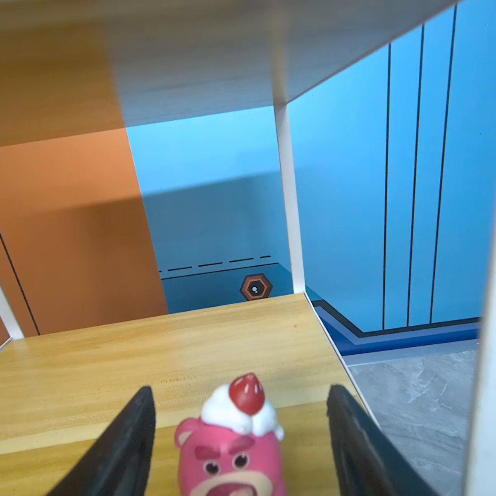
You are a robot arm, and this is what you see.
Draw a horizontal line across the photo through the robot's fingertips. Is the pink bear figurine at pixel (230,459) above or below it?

Below

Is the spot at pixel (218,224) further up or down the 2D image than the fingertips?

Up

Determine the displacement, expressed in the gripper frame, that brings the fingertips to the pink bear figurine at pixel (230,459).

Left 2 mm, down 12 mm and back 11 mm

